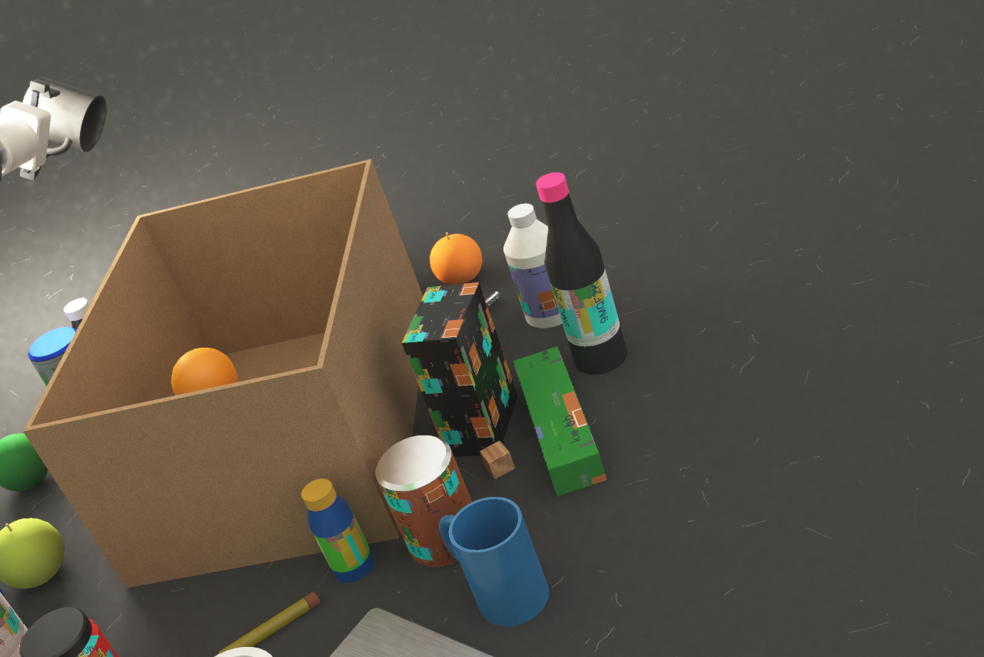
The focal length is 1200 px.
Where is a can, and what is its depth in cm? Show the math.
Position in the image: (422, 494)
Opposite edges: (404, 439), (453, 563)
Apparent size = √((453 - 404)² + (563 - 439)²) = 133 px
Real size ≈ 12.6 cm
Distance = focal length · real size / apparent size = 1200 · 12.6 / 133 = 113.7 cm
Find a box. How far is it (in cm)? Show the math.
Position in the image: (460, 368)
Opposite edges: (431, 287), (486, 446)
Apparent size = √((486 - 431)² + (446 - 287)²) = 168 px
Real size ≈ 17.5 cm
Distance = focal length · real size / apparent size = 1200 · 17.5 / 168 = 125.0 cm
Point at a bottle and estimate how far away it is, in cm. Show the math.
Position in the image: (580, 283)
Opposite edges: (550, 280), (603, 265)
Apparent size = √((603 - 550)² + (280 - 265)²) = 55 px
Real size ≈ 5.8 cm
Distance = focal length · real size / apparent size = 1200 · 5.8 / 55 = 126.5 cm
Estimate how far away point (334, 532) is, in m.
1.128
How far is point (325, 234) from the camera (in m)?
1.455
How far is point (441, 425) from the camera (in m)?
1.250
